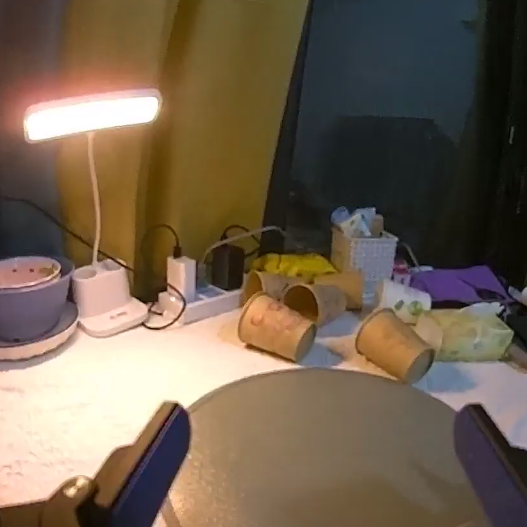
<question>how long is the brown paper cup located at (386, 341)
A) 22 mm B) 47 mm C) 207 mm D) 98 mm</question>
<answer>D)</answer>
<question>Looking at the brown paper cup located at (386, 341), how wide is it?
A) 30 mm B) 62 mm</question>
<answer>B)</answer>
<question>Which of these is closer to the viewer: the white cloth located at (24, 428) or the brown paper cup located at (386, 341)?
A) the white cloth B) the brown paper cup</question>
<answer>A)</answer>
